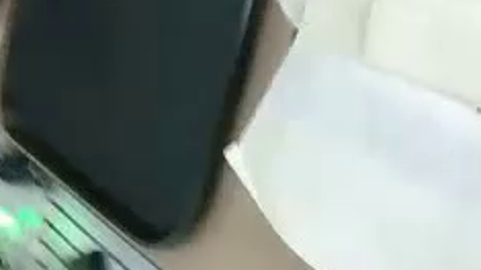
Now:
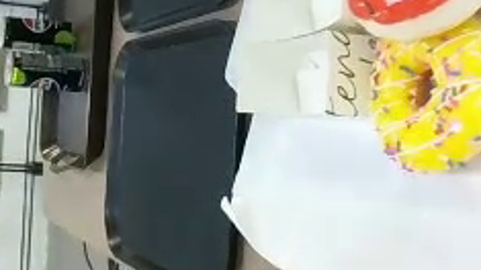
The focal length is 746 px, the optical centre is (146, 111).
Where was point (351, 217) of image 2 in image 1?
[429, 230]
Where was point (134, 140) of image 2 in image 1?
[54, 5]
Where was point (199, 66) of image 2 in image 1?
out of view
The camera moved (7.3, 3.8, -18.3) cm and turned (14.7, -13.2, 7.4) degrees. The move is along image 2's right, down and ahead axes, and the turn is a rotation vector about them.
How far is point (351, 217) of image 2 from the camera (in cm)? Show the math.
Same point in image 1: (429, 230)
Lens distortion: too large to triangulate
Depth ≈ 42.8 cm
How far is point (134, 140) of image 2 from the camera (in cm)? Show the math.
Same point in image 1: (54, 5)
Lens distortion: small
Corrected for the turn = (54, 5) rotated by (-14.7, 13.2, -7.4) degrees = (227, 199)
Parallax in x = 227 − 134 = 93 px
Pixels from centre = 227 − 146 = 81 px
Depth = (focal length × move right − pixels from centre × move ahead) ÷ parallax = (746 × 7.3 − 81 × (-18.3)) ÷ 93 = (5445.8 − (-1482.3)) ÷ 93 = 6928.1 ÷ 93 = 74.5 cm
